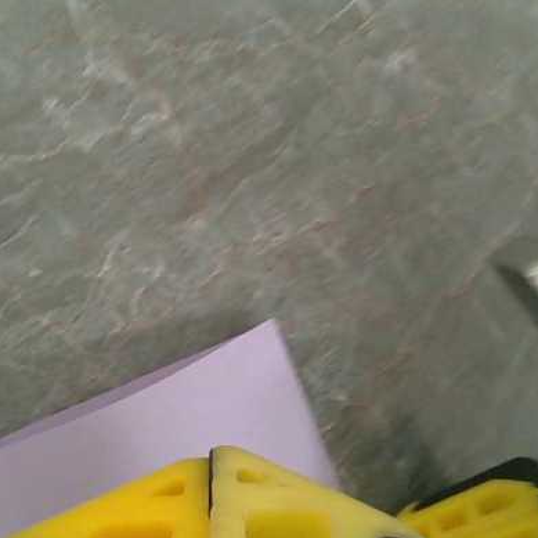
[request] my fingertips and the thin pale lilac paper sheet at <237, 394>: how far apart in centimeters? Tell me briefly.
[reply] Roughly 5.8 cm.
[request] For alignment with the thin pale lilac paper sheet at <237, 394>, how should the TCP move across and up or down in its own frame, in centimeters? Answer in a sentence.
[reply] The gripper should go 0.5 cm to the right and 2.3 cm down.
